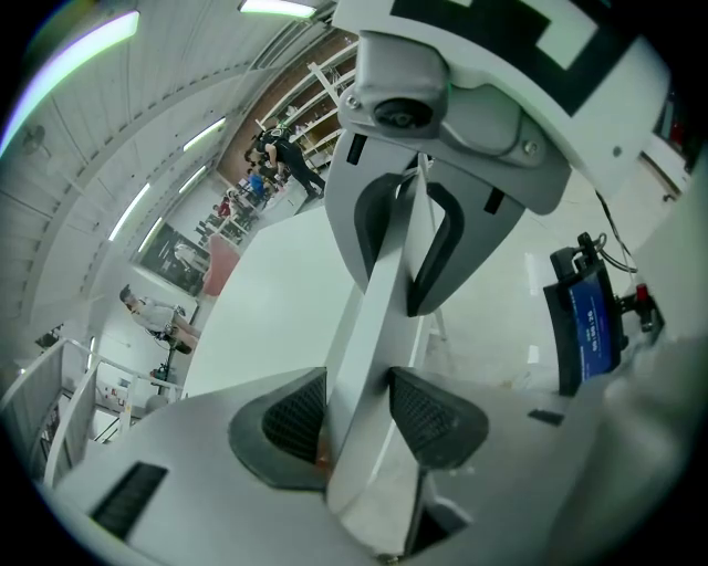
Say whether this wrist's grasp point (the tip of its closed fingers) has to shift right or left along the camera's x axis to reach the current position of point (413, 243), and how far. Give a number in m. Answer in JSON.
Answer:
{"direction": "right", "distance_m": 0.037}

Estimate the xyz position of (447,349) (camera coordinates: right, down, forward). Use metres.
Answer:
(0.469, 0.350, 0.761)

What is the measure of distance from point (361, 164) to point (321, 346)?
20.7cm

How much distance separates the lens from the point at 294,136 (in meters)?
3.04

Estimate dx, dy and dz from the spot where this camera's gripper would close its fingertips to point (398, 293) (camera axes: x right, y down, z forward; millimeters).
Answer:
(21, -45, 3)

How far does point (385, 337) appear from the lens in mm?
104

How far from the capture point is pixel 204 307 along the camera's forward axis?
10.981 ft

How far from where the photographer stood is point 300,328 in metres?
0.25

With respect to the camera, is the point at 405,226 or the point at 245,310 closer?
the point at 405,226

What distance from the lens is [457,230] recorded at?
71 mm

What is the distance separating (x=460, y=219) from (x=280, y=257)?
421 millimetres

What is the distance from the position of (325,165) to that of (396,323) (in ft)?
15.31

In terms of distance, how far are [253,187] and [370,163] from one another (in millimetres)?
6058

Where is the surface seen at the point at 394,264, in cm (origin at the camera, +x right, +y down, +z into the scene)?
(2.6, -1.2, 11.0)

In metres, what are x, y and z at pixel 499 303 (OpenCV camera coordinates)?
(0.761, 0.115, 0.723)

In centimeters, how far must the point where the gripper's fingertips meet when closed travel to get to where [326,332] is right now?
12.0

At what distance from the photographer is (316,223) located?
39.2 cm

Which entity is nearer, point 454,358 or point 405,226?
point 405,226

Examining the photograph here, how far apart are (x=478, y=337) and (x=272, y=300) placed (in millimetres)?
910

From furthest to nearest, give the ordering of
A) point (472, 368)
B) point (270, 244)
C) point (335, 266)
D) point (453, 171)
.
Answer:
1. point (472, 368)
2. point (270, 244)
3. point (335, 266)
4. point (453, 171)

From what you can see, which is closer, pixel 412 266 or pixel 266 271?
pixel 412 266

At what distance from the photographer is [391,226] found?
0.396 ft

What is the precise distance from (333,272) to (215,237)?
8.025ft

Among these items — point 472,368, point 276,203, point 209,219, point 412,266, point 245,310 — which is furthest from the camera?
point 209,219

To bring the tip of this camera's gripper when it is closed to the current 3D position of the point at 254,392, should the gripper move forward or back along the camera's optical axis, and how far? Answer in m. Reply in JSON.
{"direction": "back", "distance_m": 0.056}

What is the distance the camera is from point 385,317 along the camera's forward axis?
0.10m

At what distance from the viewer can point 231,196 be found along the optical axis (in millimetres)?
4072
